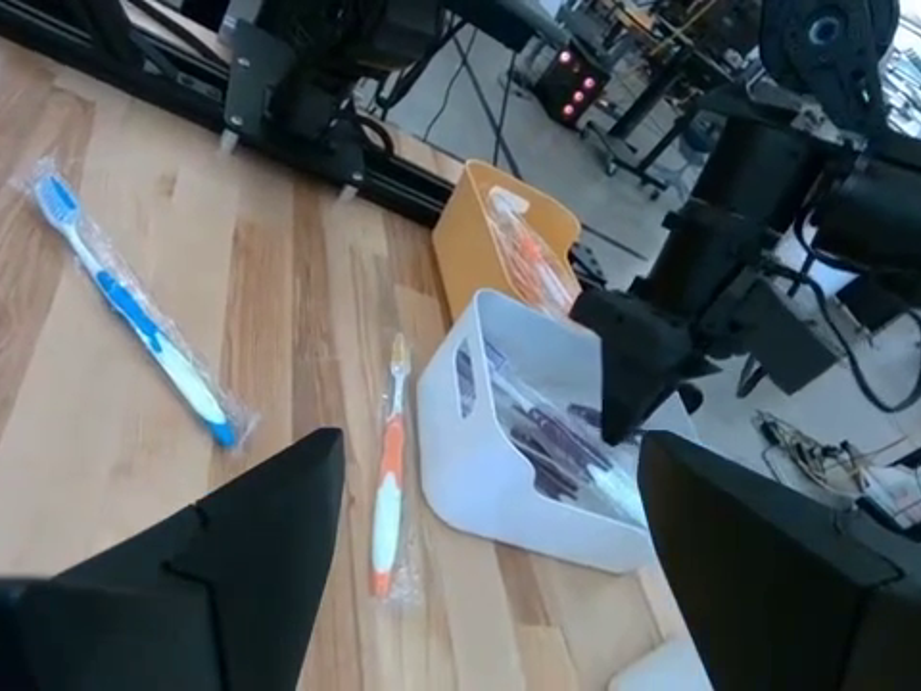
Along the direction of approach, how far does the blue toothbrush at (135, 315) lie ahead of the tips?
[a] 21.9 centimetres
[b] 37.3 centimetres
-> a
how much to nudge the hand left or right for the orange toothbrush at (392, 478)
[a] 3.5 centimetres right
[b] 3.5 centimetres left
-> b
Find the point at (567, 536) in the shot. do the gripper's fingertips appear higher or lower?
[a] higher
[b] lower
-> a
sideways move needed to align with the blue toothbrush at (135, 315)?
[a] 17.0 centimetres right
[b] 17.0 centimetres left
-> b
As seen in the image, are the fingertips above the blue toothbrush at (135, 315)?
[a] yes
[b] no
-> b
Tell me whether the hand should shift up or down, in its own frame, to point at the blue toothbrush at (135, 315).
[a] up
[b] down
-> b
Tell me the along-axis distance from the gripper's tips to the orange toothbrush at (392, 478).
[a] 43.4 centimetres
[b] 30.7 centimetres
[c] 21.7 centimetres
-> c
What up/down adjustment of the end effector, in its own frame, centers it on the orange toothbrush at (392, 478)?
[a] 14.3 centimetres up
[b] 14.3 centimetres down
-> b
